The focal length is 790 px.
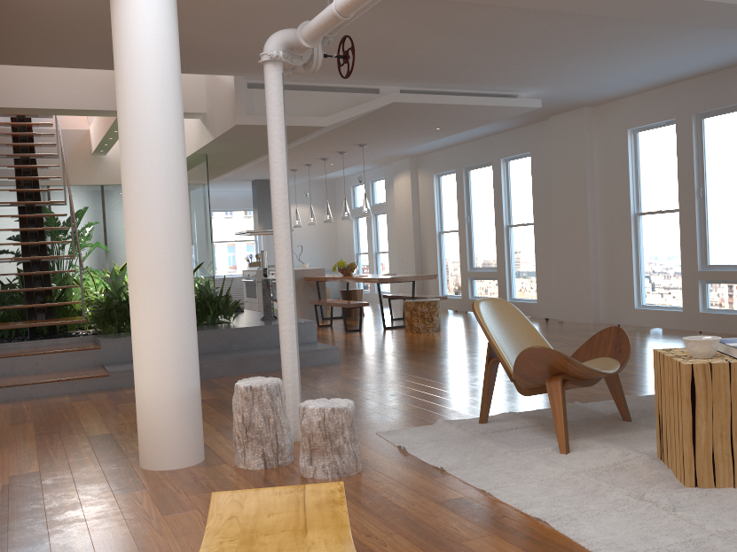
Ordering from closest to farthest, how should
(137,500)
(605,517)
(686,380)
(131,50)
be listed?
(605,517) < (686,380) < (137,500) < (131,50)

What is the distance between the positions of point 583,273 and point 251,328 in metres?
4.48

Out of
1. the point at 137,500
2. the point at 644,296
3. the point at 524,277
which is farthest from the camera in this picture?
the point at 524,277

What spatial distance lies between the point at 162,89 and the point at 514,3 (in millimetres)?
2509

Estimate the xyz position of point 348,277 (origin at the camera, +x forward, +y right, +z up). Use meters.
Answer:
(11.13, -0.28, -0.03)

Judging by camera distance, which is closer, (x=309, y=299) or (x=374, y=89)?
(x=374, y=89)

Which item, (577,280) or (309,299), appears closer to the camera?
(577,280)

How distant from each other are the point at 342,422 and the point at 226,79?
4707 millimetres

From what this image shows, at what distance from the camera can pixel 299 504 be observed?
6.47ft

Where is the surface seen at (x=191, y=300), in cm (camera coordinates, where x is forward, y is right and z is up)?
(403, -90, -13)

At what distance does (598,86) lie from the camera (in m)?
8.49

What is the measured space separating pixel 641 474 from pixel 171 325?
2.32 m

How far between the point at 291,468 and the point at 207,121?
5.23 meters

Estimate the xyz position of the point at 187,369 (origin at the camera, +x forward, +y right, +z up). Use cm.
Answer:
(399, -91, -48)

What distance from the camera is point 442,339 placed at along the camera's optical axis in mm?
8970

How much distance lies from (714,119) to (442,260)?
6.04m

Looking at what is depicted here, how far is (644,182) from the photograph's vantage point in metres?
9.22

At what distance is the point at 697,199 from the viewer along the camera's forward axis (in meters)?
8.41

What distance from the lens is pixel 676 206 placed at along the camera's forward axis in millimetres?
8796

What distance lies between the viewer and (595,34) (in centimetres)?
638

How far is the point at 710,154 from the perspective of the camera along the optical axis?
27.1 ft

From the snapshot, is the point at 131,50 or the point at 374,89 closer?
the point at 131,50

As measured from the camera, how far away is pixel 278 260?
437 centimetres
